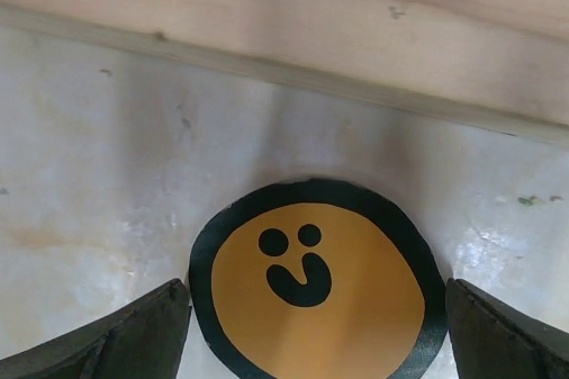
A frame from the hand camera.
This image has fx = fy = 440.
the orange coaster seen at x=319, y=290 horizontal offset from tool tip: 0.1 centimetres right
